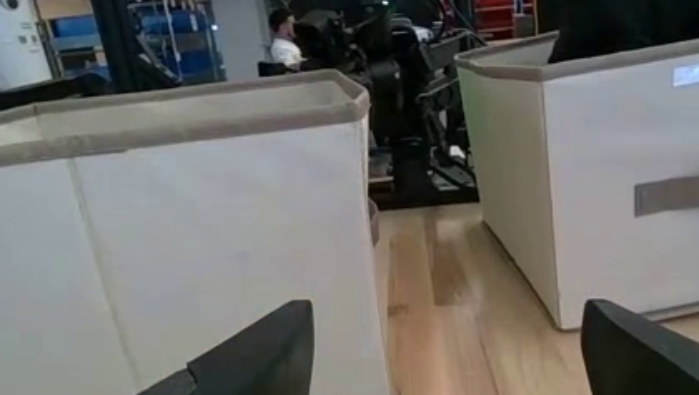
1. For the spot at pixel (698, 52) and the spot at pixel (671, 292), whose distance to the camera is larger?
spot at pixel (671, 292)
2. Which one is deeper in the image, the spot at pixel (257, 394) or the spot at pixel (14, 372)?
spot at pixel (14, 372)
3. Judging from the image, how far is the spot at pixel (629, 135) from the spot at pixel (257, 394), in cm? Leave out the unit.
37.5
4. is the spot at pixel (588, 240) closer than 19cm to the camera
no
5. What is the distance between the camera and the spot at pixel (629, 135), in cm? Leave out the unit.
37.5
